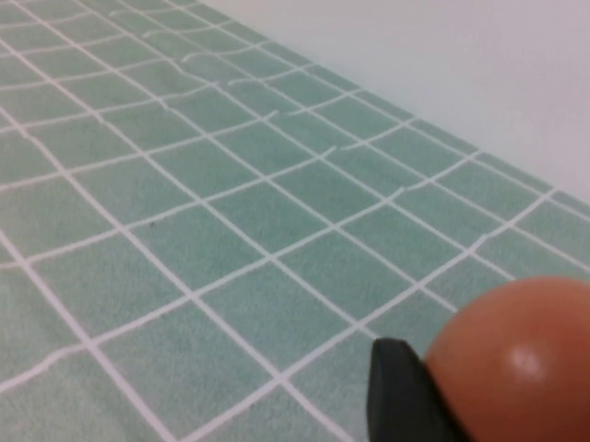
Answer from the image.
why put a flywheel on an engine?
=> It stores rotational energy to smooth out the uneven power pulses and keep the shaft speed steady.
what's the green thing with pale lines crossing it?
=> A flat surface with a grid pattern
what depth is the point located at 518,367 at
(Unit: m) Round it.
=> Depth: 0.10 m.
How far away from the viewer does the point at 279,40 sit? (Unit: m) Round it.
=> It's 0.44 m away.
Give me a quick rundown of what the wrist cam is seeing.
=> The view is mostly a green surface with a pale grid of crossing lines, running back to a plain light grey-white area at the upper right. At the bottom right corner, a smooth reddish-orange rounded object sits next to a dark piece that is probably part of the gripper. Nothing else is on the visible part of the surface.
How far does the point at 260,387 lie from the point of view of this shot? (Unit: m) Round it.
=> Maybe 0.18 m.
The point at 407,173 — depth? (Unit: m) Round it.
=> 0.31 m from the camera.
